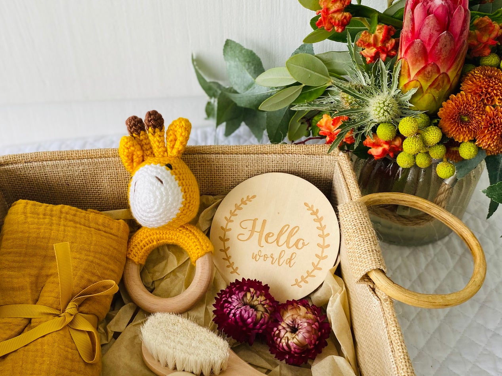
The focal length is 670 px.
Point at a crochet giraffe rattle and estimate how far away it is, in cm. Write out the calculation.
Pixel: (162, 207)
Edges: (151, 110), (176, 313)
Span in the image = √((176 - 151)² + (313 - 110)²) = 205 px
Real span ≈ 16.2 cm
Depth = focal length × real span / span in the image = 670 × 16.2 / 205 = 52.9 cm
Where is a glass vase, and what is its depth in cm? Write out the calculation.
Pixel: (416, 185)
Edges: (361, 192), (467, 205)
Span in the image = √((467 - 361)² + (205 - 192)²) = 107 px
Real span ≈ 9.0 cm
Depth = focal length × real span / span in the image = 670 × 9.0 / 107 = 56.4 cm
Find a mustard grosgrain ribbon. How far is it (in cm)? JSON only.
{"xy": [60, 318], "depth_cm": 49.2}
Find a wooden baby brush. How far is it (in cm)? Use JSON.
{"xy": [213, 363], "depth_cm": 48.1}
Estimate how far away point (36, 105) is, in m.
0.710
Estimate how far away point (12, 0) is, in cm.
62.0
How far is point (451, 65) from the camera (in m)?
0.455
